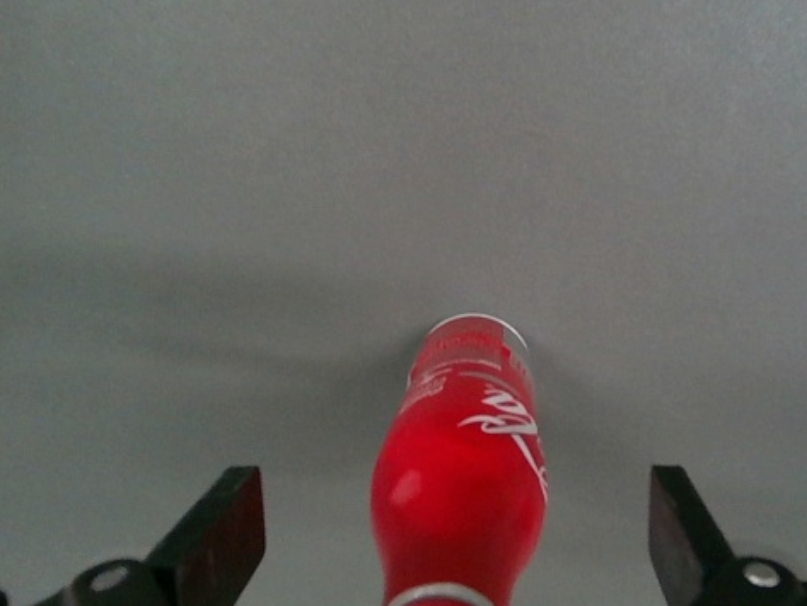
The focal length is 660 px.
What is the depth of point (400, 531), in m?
0.166
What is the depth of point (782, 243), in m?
0.293
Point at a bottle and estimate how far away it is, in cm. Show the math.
Position in the image: (456, 485)
Opposite edges: (371, 487), (546, 490)
Apparent size = √((546 − 371)² + (490 − 487)²) = 175 px
Actual size ≈ 5.0 cm
Depth = focal length × actual size ÷ apparent size = 660 × 5.0 ÷ 175 = 18.9 cm
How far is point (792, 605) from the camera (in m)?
0.088
